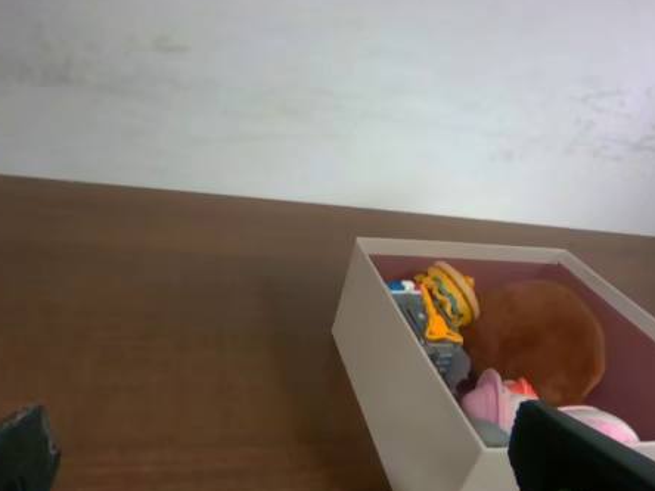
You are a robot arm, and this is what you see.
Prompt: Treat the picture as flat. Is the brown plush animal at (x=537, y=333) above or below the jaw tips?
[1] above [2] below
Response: [1] above

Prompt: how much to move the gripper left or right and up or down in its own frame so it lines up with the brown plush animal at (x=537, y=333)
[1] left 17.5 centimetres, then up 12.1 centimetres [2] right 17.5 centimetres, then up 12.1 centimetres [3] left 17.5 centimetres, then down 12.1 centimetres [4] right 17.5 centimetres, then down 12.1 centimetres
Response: [4] right 17.5 centimetres, then down 12.1 centimetres

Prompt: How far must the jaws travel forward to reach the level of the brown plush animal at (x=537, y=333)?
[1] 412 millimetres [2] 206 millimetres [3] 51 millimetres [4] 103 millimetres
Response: [2] 206 millimetres

